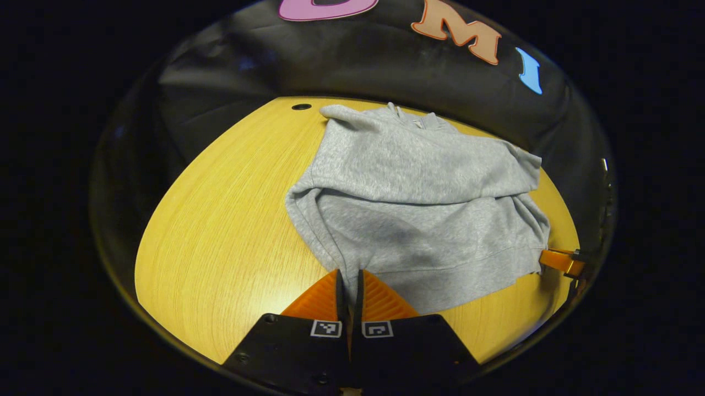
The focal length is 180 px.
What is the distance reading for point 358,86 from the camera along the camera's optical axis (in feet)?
1.331

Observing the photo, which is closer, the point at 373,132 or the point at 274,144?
the point at 373,132

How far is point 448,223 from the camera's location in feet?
0.568

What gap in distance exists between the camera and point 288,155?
0.815ft

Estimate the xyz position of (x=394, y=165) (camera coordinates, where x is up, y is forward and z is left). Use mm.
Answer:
(44, 191, -47)

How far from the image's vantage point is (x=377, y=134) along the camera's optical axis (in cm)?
20.3

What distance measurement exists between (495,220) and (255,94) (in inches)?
27.04

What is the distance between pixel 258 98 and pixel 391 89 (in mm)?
421

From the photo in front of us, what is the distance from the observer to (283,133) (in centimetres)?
29.4

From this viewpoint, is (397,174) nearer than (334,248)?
No

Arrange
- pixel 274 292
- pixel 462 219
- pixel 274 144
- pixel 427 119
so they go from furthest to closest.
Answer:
pixel 427 119 → pixel 274 144 → pixel 462 219 → pixel 274 292

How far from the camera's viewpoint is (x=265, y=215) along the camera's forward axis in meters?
0.178

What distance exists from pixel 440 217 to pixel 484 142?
214 mm

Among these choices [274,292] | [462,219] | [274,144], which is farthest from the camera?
[274,144]

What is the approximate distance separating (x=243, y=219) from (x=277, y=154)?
5.23 inches

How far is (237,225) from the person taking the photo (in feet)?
0.540

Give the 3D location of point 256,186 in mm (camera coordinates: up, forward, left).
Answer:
(21, 204, 124)

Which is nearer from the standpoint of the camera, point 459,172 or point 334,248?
point 334,248

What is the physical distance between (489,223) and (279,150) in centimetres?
32.5

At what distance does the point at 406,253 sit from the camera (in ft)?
0.482

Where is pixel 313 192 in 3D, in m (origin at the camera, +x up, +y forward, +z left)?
(0.010, 0.178, 0.041)

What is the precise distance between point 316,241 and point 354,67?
49.1 centimetres

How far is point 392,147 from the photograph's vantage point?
7.62 inches
